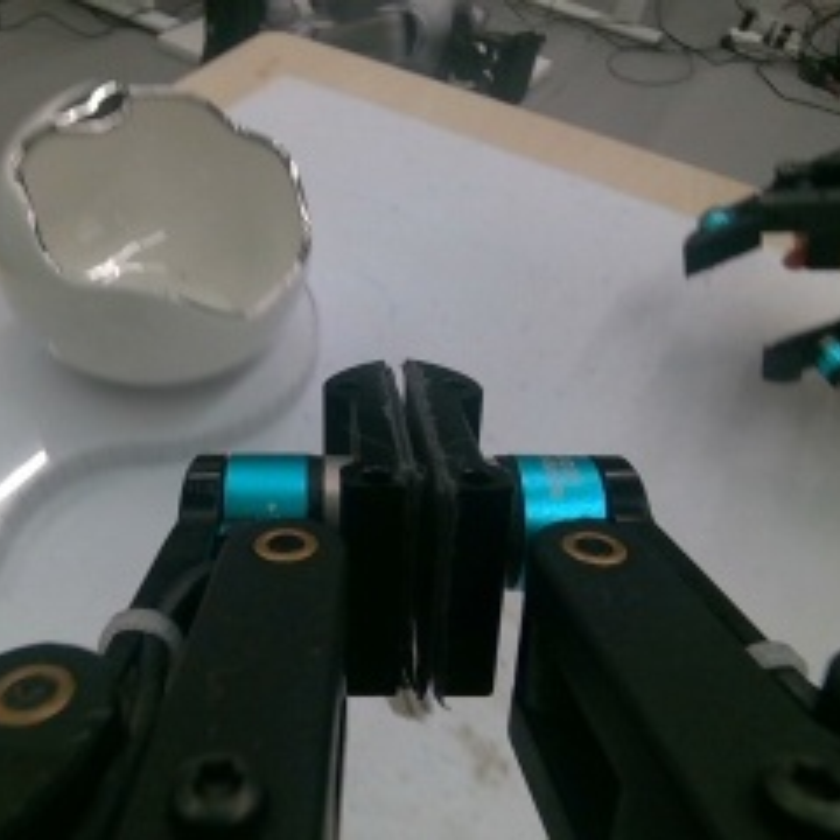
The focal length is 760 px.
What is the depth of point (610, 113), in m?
2.020
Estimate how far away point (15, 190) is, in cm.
27.8
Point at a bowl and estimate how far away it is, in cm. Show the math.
Position in the image: (152, 236)
Edge pixels: (126, 383), (166, 88)
Apparent size = sqrt((166 - 126)^2 + (383 - 88)^2) = 298 px
Real size ≈ 13.4 cm
Depth = focal length * real size / apparent size = 760 * 13.4 / 298 = 34.2 cm
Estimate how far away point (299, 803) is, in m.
0.047
